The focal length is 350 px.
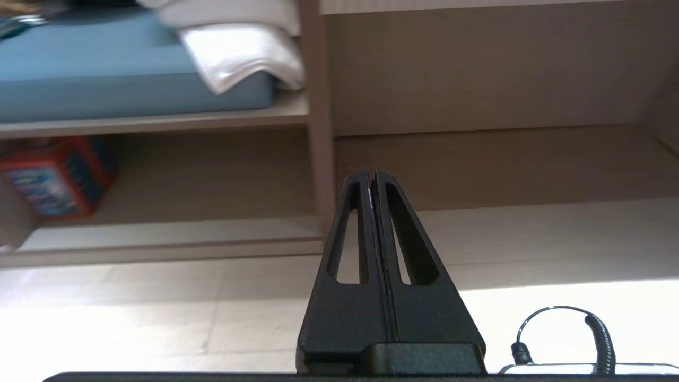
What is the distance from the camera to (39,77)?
59.9 cm

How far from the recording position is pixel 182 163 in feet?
3.597

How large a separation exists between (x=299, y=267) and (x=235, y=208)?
0.242m

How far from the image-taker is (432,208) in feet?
3.388

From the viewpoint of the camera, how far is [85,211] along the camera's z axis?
36.71 inches

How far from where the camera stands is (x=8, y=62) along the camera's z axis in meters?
0.619

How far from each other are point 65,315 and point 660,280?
144.6 centimetres

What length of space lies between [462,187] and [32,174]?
1171 mm

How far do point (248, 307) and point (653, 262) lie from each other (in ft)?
3.361

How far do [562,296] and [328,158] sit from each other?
649 millimetres

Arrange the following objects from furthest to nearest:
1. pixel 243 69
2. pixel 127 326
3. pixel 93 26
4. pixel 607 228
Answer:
pixel 607 228
pixel 127 326
pixel 93 26
pixel 243 69

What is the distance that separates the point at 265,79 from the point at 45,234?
2.543 feet

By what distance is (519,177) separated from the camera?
111.6 centimetres

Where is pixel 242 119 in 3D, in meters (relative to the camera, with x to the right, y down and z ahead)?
(-0.185, -0.138, 0.641)

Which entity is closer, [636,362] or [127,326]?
[636,362]

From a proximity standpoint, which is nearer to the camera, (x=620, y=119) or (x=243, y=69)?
(x=243, y=69)

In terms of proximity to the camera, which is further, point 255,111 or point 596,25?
point 596,25

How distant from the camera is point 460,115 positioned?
1246 mm

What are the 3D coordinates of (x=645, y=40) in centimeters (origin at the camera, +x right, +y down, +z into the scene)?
(95.6, -48.2, 108.8)

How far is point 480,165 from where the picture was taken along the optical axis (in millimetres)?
1164

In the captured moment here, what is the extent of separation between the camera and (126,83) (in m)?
0.607

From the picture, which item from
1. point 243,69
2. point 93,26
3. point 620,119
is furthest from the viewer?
point 620,119

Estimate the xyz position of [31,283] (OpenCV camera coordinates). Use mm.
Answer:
(-804, 233, 884)
